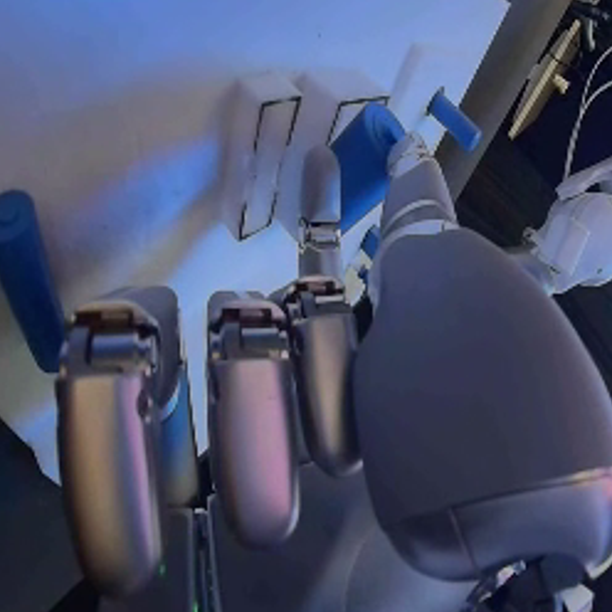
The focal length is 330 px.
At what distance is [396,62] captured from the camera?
0.154 meters

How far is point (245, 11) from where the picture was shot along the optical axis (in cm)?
8.4

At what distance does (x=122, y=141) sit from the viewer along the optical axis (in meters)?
0.085

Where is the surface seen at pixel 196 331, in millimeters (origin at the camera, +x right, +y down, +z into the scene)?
(-62, 12, 184)

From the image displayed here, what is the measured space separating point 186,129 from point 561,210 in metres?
0.354

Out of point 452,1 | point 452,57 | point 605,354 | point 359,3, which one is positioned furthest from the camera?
point 605,354

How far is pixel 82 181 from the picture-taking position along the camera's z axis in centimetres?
8.3

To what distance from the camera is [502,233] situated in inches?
58.99

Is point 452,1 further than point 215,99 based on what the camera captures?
Yes

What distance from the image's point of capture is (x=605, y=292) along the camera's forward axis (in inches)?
66.63

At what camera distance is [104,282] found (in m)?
0.112

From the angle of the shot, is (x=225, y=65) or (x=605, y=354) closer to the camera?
(x=225, y=65)

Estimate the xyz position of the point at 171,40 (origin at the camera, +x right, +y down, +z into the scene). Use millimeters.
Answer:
(-39, -55, 76)

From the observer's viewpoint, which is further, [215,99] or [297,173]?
[297,173]

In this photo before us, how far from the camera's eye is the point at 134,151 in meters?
0.091

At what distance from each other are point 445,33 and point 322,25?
0.382 feet

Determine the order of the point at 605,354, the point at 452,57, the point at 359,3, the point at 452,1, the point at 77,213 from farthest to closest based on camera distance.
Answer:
1. the point at 605,354
2. the point at 452,57
3. the point at 452,1
4. the point at 359,3
5. the point at 77,213

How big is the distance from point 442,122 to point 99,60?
21.5 centimetres

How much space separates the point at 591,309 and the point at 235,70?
7.325ft

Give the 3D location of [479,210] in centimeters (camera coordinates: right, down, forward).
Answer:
(89.5, -38.9, 152.5)

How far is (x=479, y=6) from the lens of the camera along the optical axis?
174 millimetres

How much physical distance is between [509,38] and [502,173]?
6.277 ft
